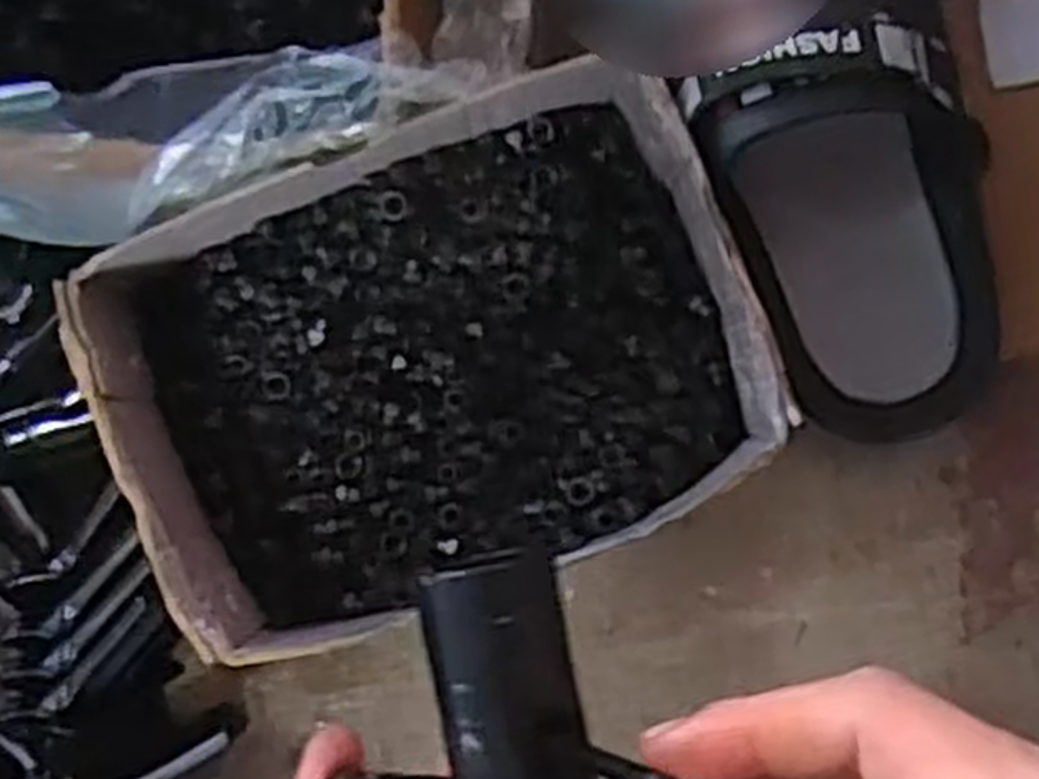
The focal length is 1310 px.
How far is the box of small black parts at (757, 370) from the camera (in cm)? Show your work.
Endpoints: (117, 487), (731, 234)
True size ≈ 23.5 cm
Apparent size = √((731 - 117)² + (487 - 234)²) = 664 px
Depth = focal length · true size / apparent size = 1310 · 23.5 / 664 = 46.4 cm
